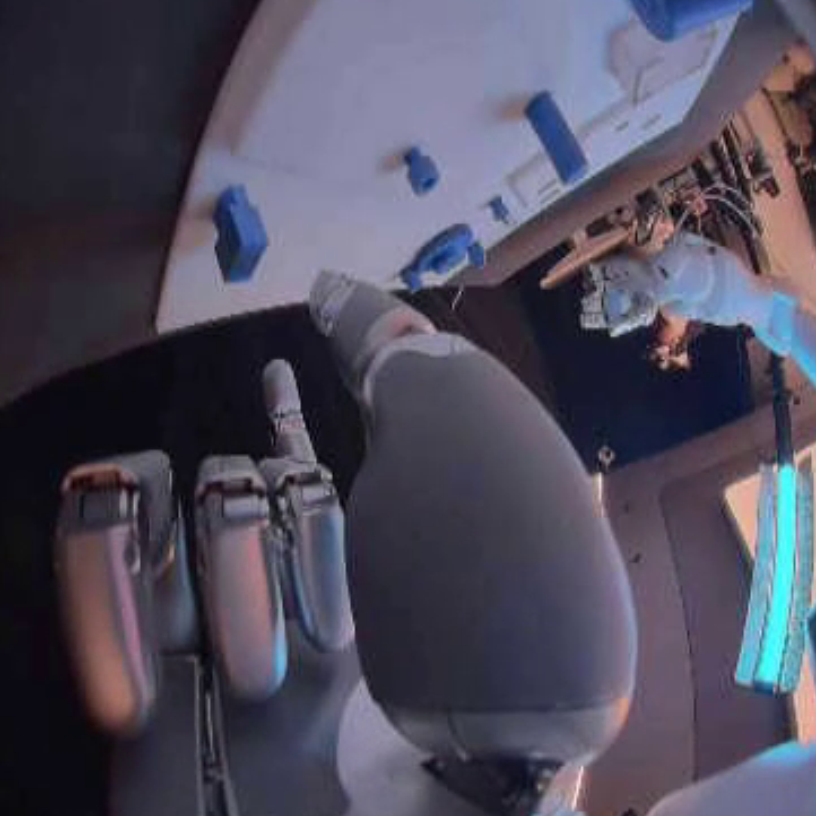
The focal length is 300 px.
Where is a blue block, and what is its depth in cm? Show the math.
Pixel: (240, 236)
Edges: (237, 186), (244, 280)
Span in the image = √((244 − 237)² + (280 − 186)²) = 94 px
Physical span ≈ 3.1 cm
Distance from the camera = focal length × physical span / span in the image = 300 × 3.1 / 94 = 9.9 cm
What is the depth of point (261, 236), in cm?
10.0
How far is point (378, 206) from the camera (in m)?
0.16
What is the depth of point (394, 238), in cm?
21.4
